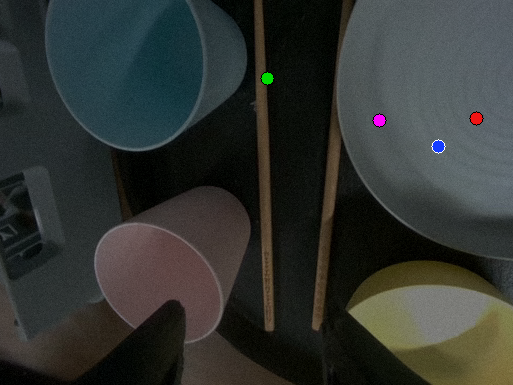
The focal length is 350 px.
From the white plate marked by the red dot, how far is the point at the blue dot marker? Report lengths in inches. approx. 0.9 inches
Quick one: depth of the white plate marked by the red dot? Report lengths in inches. approx. 7.3 inches
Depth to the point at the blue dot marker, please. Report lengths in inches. approx. 7.7 inches
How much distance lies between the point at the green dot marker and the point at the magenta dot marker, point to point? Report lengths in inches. approx. 2.7 inches
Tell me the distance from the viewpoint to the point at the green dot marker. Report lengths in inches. approx. 8.2 inches
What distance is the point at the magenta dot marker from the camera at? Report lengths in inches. approx. 7.8 inches
